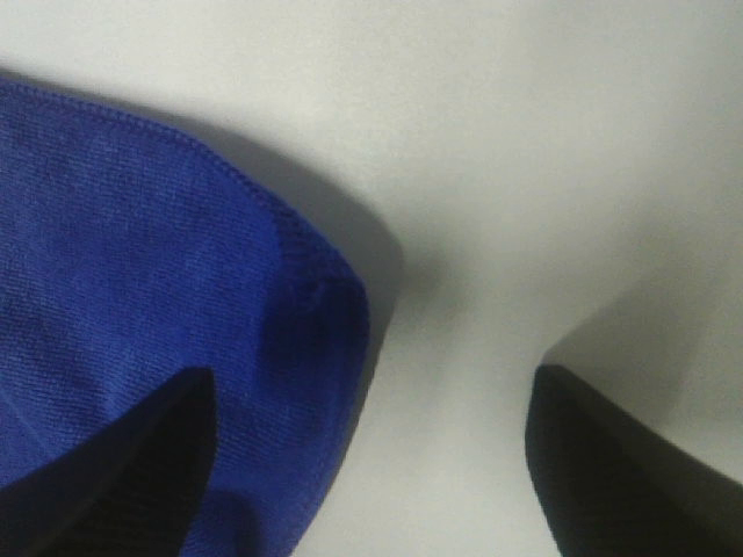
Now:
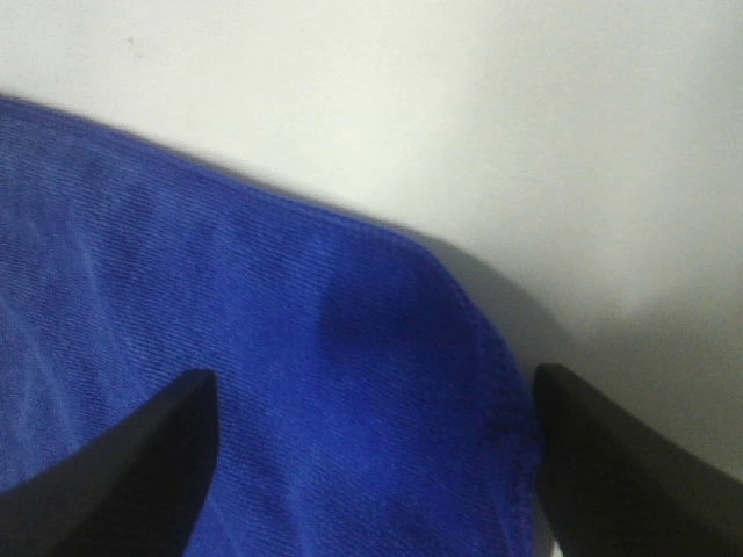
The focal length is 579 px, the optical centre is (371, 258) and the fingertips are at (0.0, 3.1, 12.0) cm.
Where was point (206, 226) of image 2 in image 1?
out of view
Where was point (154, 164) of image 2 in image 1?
out of view
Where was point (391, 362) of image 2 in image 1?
[192, 255]
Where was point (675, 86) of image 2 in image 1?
out of view
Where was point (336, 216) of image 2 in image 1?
[115, 109]
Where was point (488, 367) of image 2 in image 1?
[284, 244]
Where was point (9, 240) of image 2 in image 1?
out of view
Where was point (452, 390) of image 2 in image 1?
[253, 274]
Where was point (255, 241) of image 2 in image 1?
[36, 144]
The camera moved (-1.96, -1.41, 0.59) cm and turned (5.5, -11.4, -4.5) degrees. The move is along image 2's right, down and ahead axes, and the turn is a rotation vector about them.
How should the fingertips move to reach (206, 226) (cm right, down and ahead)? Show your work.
Same point in image 1: out of view, so can't triangulate
Estimated depth ≈ 16.2 cm
Right of the camera = (x - centre x) * depth / focal length = (206 - 371) * 16.2 / 579 = -4.6 cm
Down from the camera = (y - centre y) * depth / focal length = (226 - 258) * 16.2 / 579 = -0.9 cm
Offset = (right, down, depth) - fingertips = (-4.6, -0.9, 16.2) - (0.0, 3.1, 12.0) = (-4.6, -4.0, 4.2) cm
Between the fingers? no
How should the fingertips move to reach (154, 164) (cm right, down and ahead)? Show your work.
Same point in image 1: out of view, so can't triangulate
Estimated depth ≈ 16.7 cm
Right of the camera = (x - centre x) * depth / focal length = (154 - 371) * 16.7 / 579 = -6.3 cm
Down from the camera = (y - centre y) * depth / focal length = (164 - 258) * 16.7 / 579 = -2.7 cm
Offset = (right, down, depth) - fingertips = (-6.3, -2.7, 16.7) - (0.0, 3.1, 12.0) = (-6.3, -5.8, 4.7) cm
Between the fingers? no
